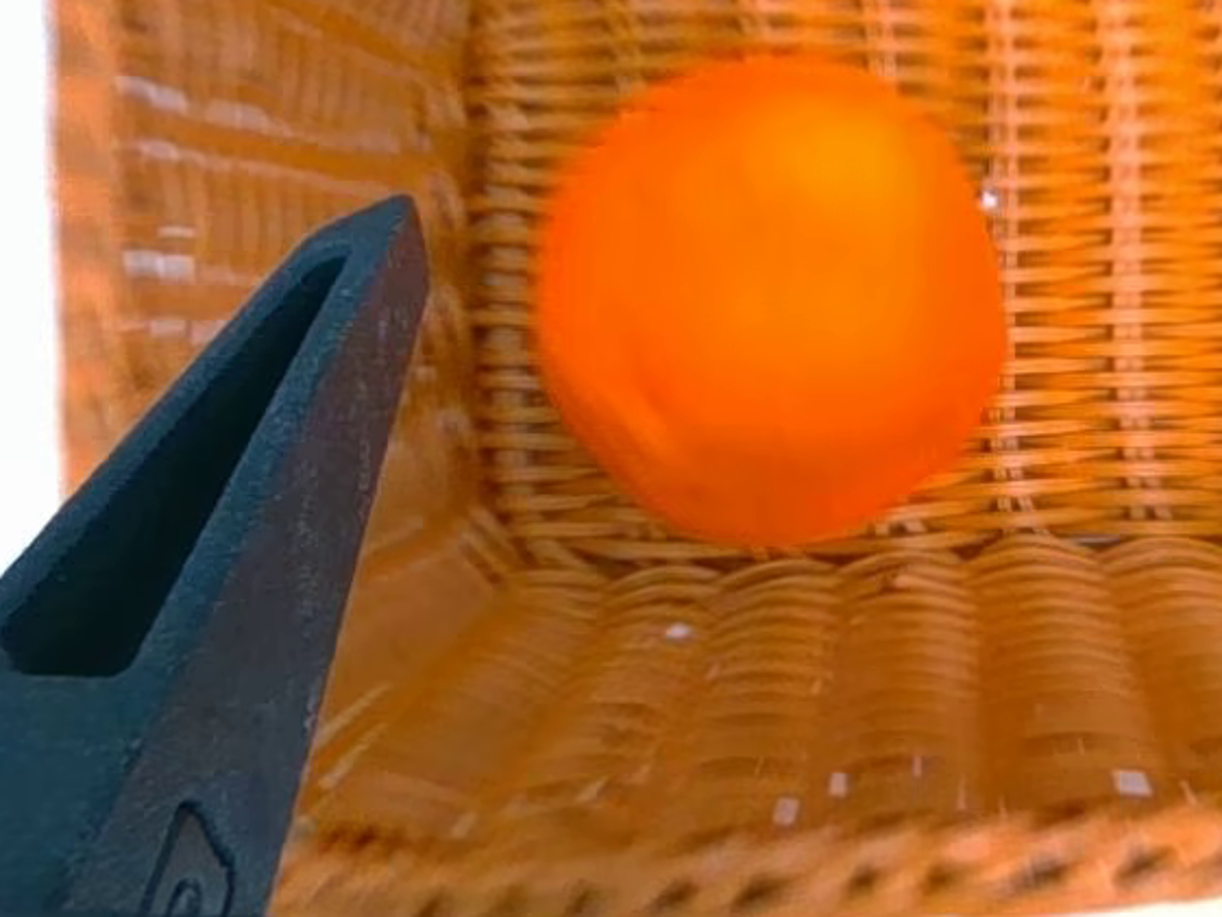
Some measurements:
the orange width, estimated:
71mm
